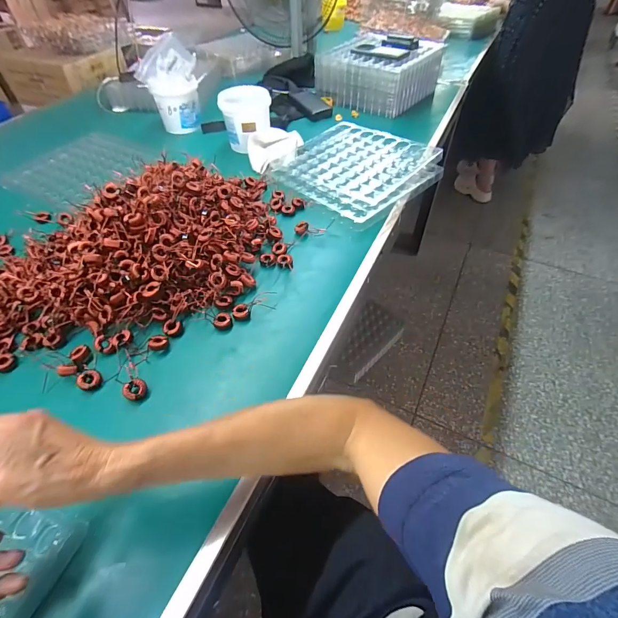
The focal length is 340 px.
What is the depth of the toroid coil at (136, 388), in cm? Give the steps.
Endpoints: (122, 390), (148, 390)
True span ≈ 3.3 cm
Span in the image = 148 − 122 = 26 px
Distance = focal length × true span / span in the image = 340 × 3.3 / 26 = 43.2 cm
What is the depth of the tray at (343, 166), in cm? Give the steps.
Endpoints: (267, 176), (442, 150)
True span ≈ 40.8 cm
Span in the image = √((442 − 267)² + (176 − 150)²) = 177 px
Distance = focal length × true span / span in the image = 340 × 40.8 / 177 = 78.4 cm
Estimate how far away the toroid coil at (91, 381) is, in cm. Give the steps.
Endpoints: (75, 380), (103, 380)
True span ≈ 3.6 cm
Span in the image = 103 − 75 = 28 px
Distance = focal length × true span / span in the image = 340 × 3.6 / 28 = 43.7 cm
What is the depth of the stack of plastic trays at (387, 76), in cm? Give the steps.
Endpoints: (314, 66), (437, 83)
True span ≈ 39.4 cm
Span in the image = √((437 − 314)² + (83 − 66)²) = 124 px
Distance = focal length × true span / span in the image = 340 × 39.4 / 124 = 108.0 cm
